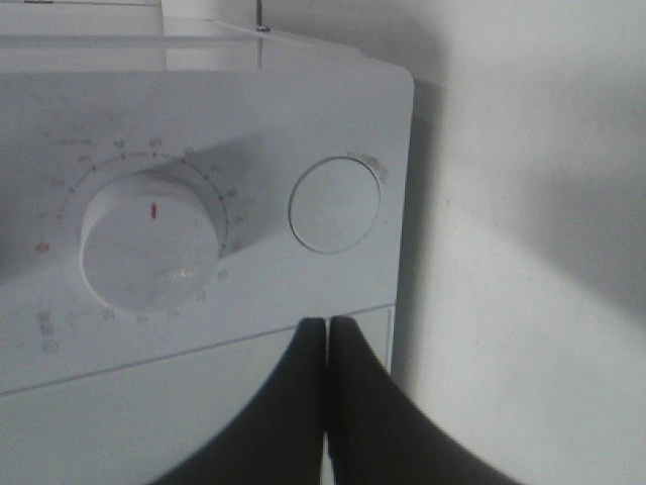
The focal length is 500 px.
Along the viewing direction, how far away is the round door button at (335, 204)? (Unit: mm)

180

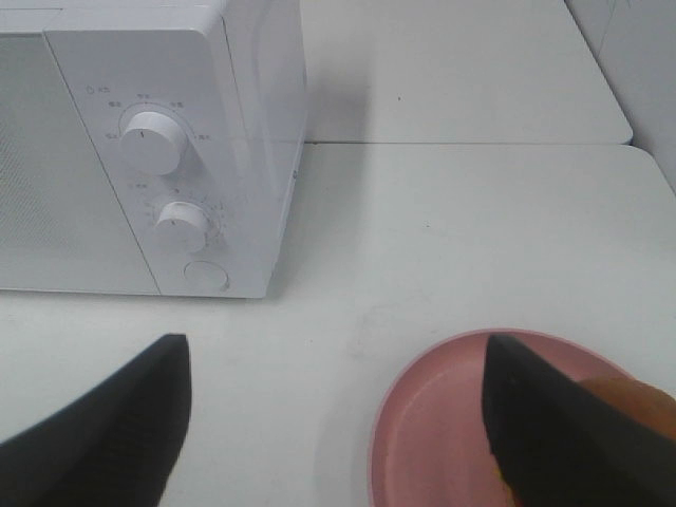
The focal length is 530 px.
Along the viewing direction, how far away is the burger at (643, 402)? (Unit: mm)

282

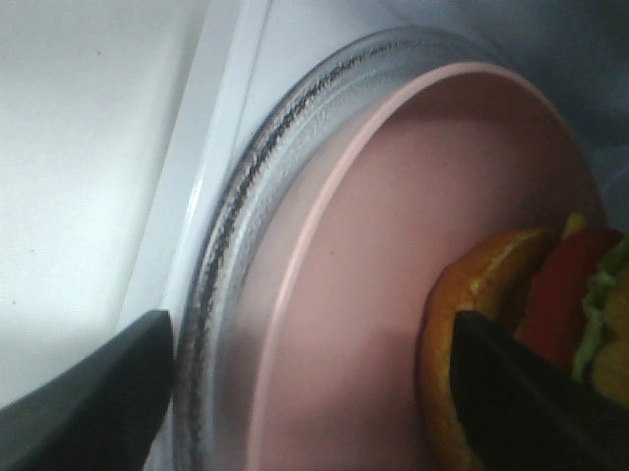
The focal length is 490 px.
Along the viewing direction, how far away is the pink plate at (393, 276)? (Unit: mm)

181

